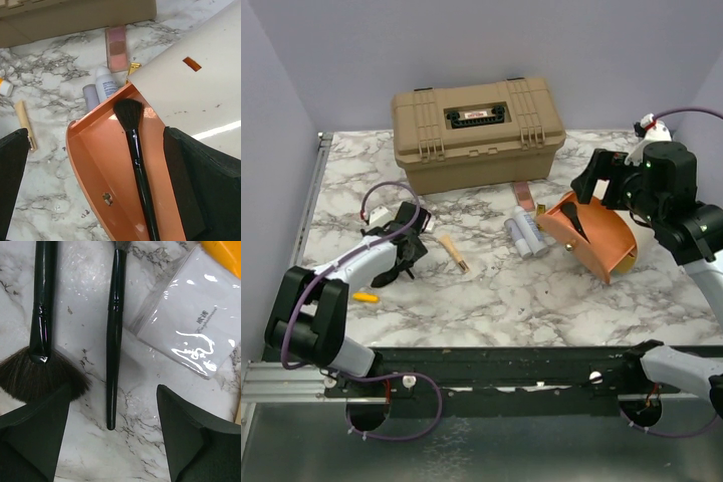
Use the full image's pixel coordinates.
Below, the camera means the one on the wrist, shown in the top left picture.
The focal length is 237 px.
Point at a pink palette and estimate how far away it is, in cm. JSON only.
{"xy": [118, 47], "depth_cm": 51.4}
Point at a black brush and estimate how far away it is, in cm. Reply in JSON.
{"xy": [137, 149], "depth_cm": 27.5}
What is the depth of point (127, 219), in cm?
26.7
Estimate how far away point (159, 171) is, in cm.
27.1
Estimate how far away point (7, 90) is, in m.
0.565
